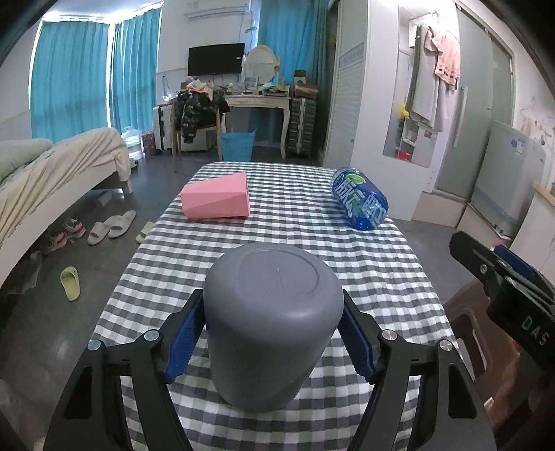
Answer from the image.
Length of the straight line joining the surface at (405,307) and the surface at (244,416)? Use centimeters. Number only.

19.5

Length of the straight line joining the surface at (312,112) and the surface at (140,85)? Use centimeters. Number only.

253.7

Length of the straight line joining the surface at (352,128) and the surface at (287,69)? Use centimeters. Number only.

160.5

Who is nearer to the camera, the surface at (244,416) or the surface at (312,112)?

surface at (244,416)

Quick one: depth of the surface at (140,85)? Use centimeters. Number only.

211.4

